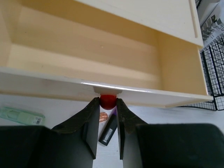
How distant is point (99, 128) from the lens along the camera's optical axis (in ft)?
1.082

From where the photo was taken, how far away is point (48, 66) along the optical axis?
0.543 ft

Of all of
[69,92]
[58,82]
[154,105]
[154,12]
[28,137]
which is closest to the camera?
[28,137]

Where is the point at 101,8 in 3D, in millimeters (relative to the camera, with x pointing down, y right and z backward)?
(-72, -10, -126)

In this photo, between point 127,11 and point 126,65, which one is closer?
point 127,11

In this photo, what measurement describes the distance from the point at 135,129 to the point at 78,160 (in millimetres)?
46

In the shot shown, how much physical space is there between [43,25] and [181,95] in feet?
0.610

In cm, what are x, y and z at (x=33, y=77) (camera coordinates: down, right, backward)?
(-0.6, -5.4, -9.2)

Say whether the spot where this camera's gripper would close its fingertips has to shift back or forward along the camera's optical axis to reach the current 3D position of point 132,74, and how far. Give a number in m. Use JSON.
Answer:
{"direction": "forward", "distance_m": 0.057}

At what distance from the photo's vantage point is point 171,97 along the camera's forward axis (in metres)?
0.144

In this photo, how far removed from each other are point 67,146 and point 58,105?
27.8 centimetres

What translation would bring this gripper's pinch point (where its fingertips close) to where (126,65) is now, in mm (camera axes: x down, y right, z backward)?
(-47, 26, -57)

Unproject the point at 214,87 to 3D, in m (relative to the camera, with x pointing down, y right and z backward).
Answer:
(0.008, 0.410, -0.550)

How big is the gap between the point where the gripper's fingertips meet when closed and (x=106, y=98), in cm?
1.5

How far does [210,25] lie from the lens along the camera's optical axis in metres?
0.229

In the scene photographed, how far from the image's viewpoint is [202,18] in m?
0.236

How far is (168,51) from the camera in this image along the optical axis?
0.217 metres

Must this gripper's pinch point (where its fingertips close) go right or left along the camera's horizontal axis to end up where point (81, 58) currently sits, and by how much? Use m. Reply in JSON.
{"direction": "left", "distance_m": 0.036}

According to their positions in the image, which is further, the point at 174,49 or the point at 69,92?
the point at 174,49

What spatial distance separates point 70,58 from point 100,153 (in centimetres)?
23.5

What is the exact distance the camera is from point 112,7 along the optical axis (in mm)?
130

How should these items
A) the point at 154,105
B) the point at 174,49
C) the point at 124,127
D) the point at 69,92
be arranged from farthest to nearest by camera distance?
the point at 174,49 → the point at 154,105 → the point at 69,92 → the point at 124,127

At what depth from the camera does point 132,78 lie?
205 millimetres

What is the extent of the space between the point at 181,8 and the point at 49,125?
12.33 inches

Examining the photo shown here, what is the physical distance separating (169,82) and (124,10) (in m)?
0.124

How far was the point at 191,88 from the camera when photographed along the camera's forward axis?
169 mm

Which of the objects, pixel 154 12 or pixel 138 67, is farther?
pixel 138 67
